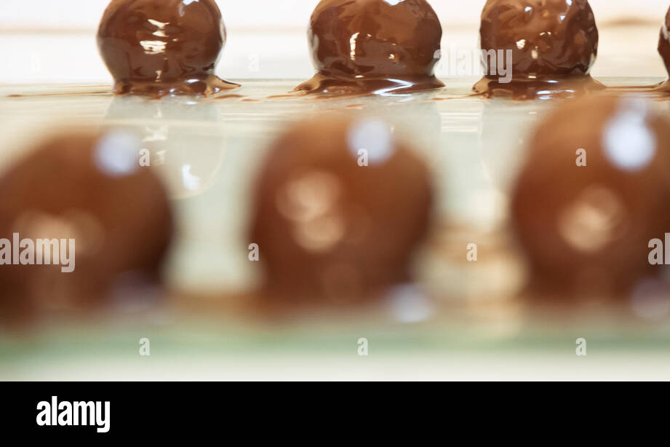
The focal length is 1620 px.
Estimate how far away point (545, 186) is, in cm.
23.6
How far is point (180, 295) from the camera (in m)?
0.22
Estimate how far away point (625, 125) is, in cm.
24.6
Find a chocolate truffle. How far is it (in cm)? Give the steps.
Pixel: (599, 194)
Endpoints: (551, 295), (642, 103)
Size in the image = √((642 − 551)² + (295 − 103)²) = 212 px
True size ≈ 3.1 cm
Distance = focal length × true size / size in the image = 1620 × 3.1 / 212 = 23.7 cm
